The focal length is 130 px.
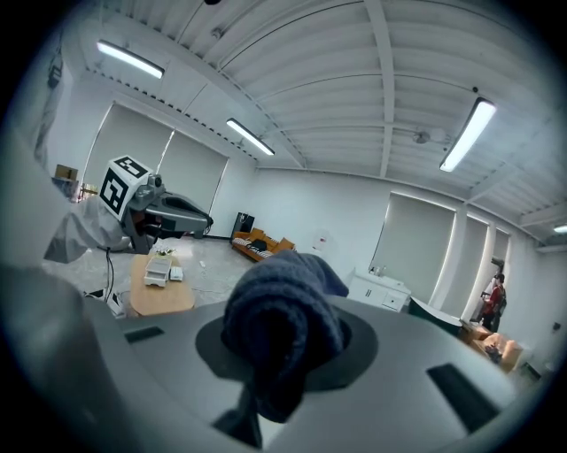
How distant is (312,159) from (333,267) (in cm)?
250.5

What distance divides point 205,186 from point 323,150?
10.157 feet

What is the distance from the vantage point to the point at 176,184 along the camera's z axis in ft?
8.63

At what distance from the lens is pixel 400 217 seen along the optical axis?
222.0cm

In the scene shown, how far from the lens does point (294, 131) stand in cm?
213.9

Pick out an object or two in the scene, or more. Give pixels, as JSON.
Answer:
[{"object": "dark blue cloth", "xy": [282, 318]}]

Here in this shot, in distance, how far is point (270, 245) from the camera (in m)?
3.33

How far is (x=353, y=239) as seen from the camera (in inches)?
100.59

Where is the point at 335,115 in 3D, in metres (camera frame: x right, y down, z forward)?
(0.625, -1.518, 1.478)

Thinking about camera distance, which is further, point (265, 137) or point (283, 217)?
point (283, 217)

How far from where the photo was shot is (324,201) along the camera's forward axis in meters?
2.96

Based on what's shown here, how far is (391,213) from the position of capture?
7.598ft

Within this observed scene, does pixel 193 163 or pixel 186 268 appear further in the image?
pixel 193 163

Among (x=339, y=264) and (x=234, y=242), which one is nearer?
(x=339, y=264)

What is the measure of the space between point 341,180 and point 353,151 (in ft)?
2.49

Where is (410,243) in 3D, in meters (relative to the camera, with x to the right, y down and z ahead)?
(2.330, 0.347, 2.055)

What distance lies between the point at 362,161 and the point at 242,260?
11.026 ft

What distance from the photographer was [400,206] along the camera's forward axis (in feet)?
7.31
